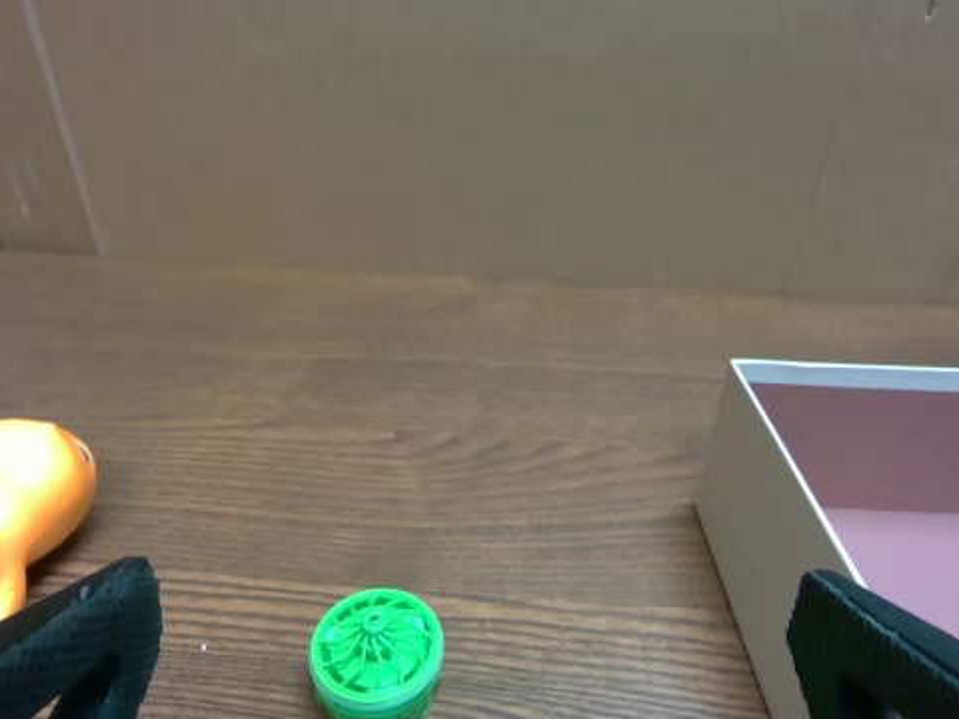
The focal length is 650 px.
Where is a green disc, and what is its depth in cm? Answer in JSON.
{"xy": [378, 646], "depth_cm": 24.3}
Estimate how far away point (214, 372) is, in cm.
45.7
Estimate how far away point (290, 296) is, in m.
0.563
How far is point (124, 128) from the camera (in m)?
0.563
